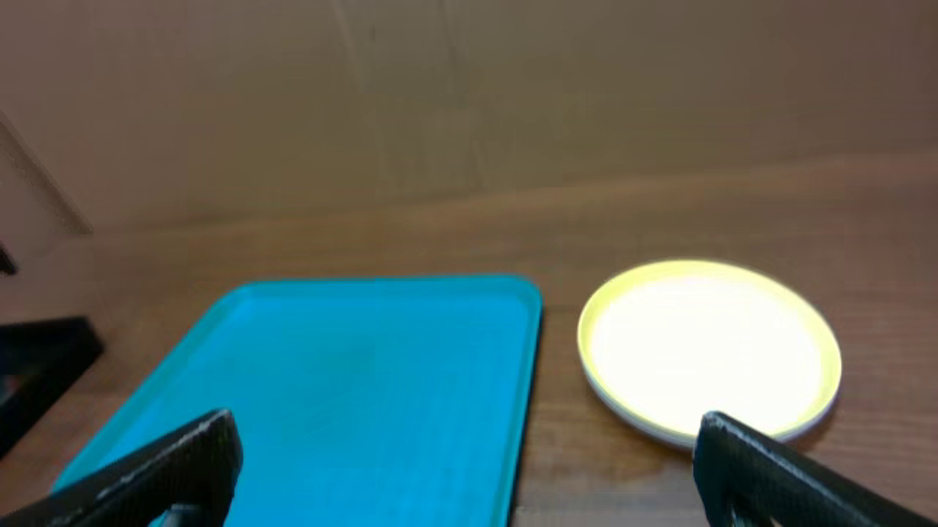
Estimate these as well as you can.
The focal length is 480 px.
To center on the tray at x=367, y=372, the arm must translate left.
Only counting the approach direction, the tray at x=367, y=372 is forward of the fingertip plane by 30.3cm.
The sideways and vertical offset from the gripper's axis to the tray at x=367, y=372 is 9.7cm to the left and 21.9cm down.
